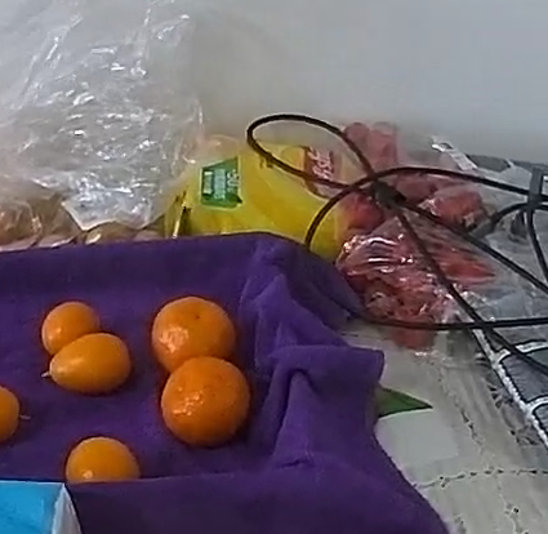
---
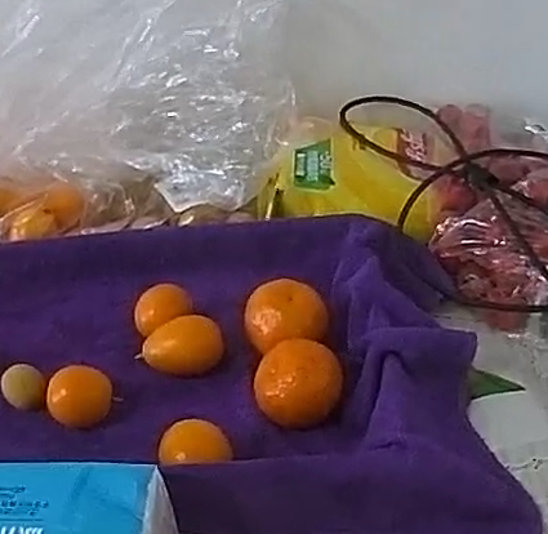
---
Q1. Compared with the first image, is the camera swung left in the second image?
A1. yes

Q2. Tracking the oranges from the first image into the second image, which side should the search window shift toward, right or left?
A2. right

